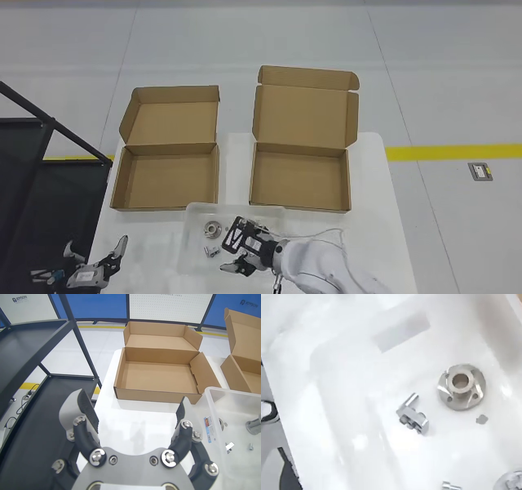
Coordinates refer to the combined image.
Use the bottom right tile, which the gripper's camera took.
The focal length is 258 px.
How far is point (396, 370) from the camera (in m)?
0.33
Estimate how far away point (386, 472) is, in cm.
31.6
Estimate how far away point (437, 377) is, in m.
0.32
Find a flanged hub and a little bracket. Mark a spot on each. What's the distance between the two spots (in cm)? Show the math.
Flanged hub: at (457, 388), depth ≈ 30.1 cm
Little bracket: at (414, 414), depth ≈ 31.1 cm
Difference across the image ≈ 6.0 cm
Depth difference = 31.1 − 30.1 = 1.0 cm
Distance = √(difference across the image² + depth difference²) = √(6.0² + 1.0²) = 6.1 cm
